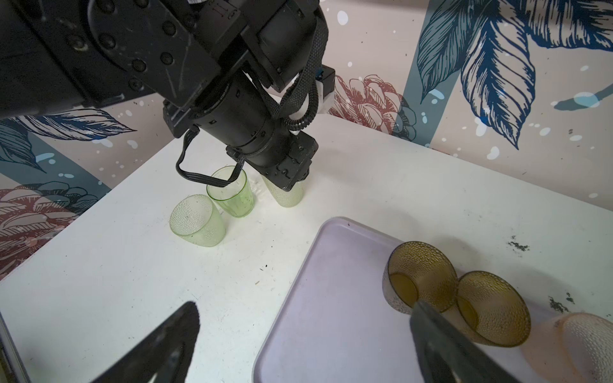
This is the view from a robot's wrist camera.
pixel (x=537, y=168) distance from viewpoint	405 mm
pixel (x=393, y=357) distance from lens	290 mm
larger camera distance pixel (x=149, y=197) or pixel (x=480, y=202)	Pixel (x=149, y=197)
